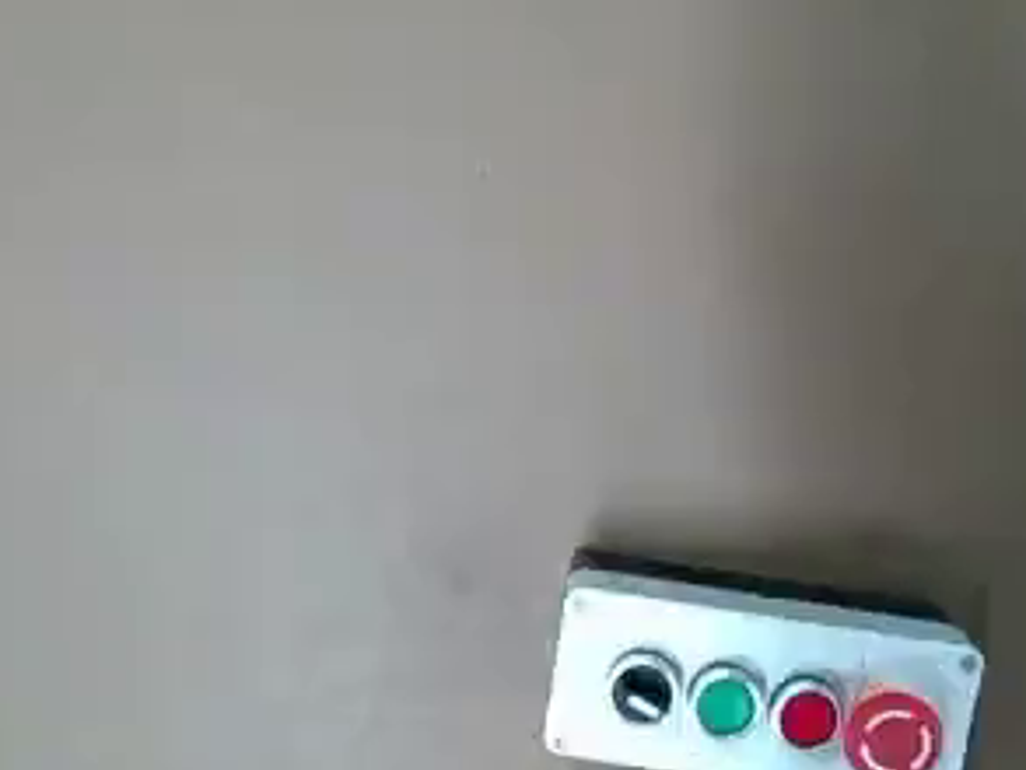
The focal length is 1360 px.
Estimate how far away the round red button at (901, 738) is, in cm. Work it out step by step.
Physical size ≈ 3.7 cm
Edges: (845, 738), (940, 738)
Apparent size = 940 - 845 = 95 px
Distance from the camera = focal length × physical size / apparent size = 1360 × 3.7 / 95 = 53.0 cm
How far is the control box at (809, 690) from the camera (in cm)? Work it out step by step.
Physical size ≈ 16.8 cm
Edges: (559, 652), (971, 715)
Apparent size = √((971 - 559)² + (715 - 652)²) = 417 px
Distance from the camera = focal length × physical size / apparent size = 1360 × 16.8 / 417 = 54.8 cm
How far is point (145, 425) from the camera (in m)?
0.602
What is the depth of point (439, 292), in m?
0.591
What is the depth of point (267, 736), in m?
0.623
